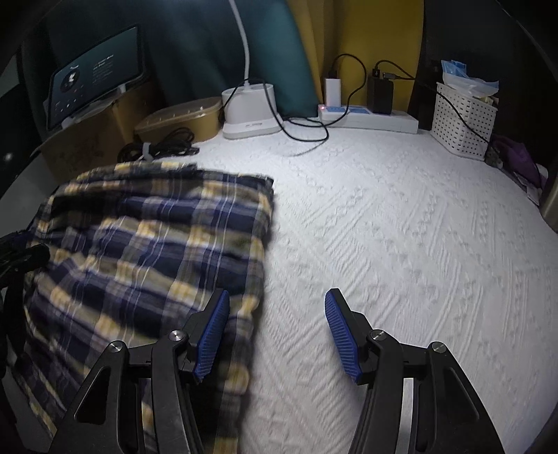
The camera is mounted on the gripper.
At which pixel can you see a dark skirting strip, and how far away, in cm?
This image doesn't seem to have a dark skirting strip in it.
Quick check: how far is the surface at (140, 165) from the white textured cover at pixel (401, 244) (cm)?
23.6 cm
